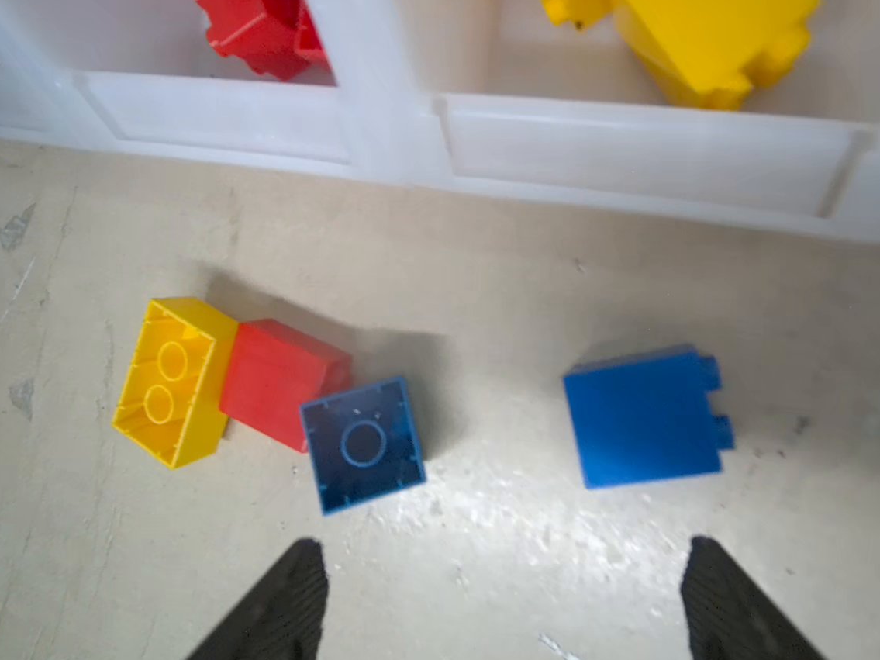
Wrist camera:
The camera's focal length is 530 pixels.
Which sideways error, right or left from the camera's view, does the blue lego at (650, 434) have when the gripper is the reference? -> right
Should a stitched panorama frame go on the left or right edge to reveal more space on the side of the gripper opposite the blue lego at (650, 434)? -> left
